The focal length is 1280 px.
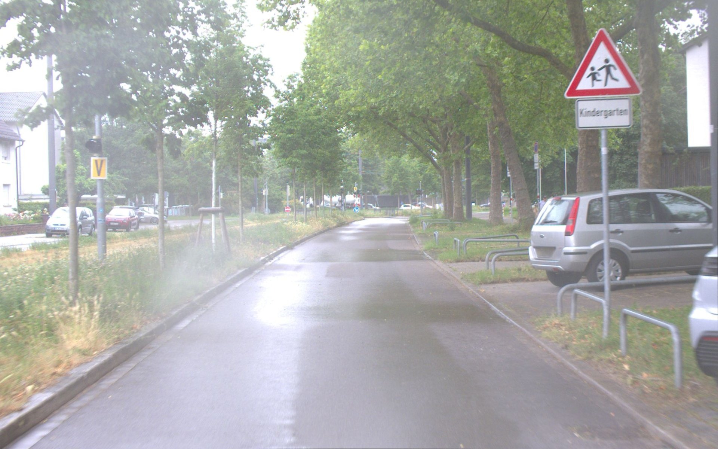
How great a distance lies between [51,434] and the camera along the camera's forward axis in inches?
327

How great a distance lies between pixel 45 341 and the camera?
41.2 ft

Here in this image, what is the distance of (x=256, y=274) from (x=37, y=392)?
16.2 meters

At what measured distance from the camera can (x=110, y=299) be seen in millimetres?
14466

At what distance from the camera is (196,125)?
20904 mm

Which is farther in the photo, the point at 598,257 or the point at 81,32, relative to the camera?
the point at 598,257

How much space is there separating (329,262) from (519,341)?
54.3 ft

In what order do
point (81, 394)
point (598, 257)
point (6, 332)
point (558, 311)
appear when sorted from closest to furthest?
point (81, 394) → point (6, 332) → point (558, 311) → point (598, 257)

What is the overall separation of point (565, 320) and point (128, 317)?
502 cm

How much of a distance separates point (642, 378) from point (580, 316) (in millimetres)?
4445

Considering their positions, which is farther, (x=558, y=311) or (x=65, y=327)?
(x=558, y=311)

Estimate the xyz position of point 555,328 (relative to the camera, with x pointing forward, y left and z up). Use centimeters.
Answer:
(1472, -228, -124)

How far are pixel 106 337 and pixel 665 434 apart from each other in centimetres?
565

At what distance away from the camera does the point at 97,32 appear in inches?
581

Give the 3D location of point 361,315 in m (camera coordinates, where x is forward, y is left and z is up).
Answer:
(17.02, -0.07, -1.26)

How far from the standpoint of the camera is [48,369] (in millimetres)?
10588

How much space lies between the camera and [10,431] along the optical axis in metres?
8.01

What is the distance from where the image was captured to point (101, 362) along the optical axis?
11.4m

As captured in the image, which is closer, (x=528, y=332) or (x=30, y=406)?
(x=30, y=406)

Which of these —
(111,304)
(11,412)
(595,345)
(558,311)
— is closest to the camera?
(11,412)

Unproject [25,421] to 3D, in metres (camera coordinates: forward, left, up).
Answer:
(8.41, 2.18, -1.31)

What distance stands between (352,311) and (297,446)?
9.56 meters

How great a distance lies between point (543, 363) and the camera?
40.9 ft
